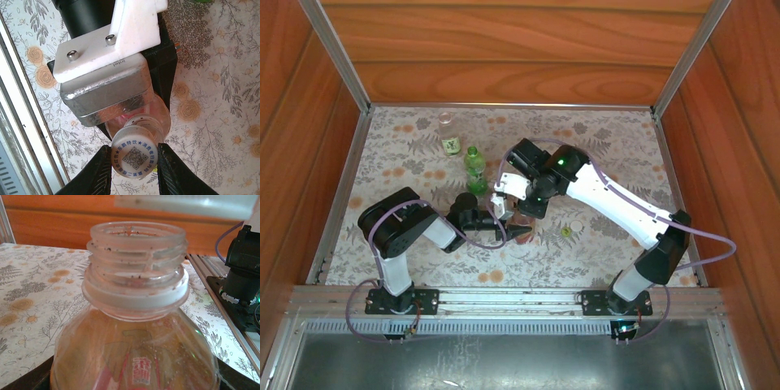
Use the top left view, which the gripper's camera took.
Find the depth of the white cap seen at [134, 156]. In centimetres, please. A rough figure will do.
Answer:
About 9 centimetres.
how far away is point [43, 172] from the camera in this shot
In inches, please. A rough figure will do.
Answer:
About 12 inches.
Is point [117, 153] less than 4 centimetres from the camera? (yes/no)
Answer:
No.
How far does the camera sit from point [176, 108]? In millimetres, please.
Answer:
About 295 millimetres.
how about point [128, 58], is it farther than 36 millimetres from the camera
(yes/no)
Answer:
Yes.
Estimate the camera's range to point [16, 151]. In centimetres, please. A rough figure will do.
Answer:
About 30 centimetres.
